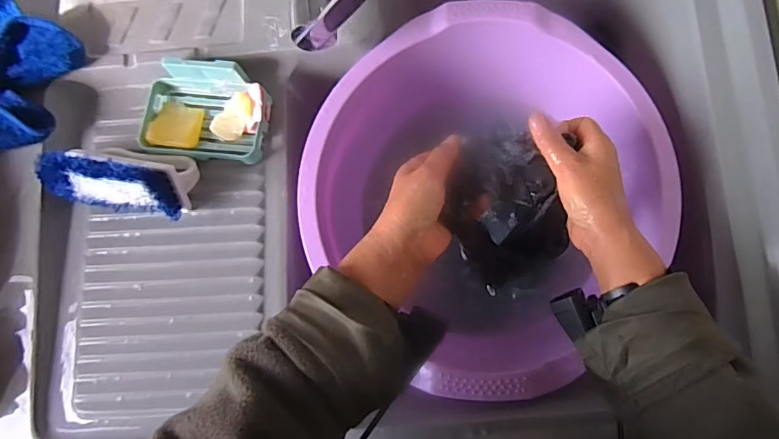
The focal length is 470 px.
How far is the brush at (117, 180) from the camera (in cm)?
50.6
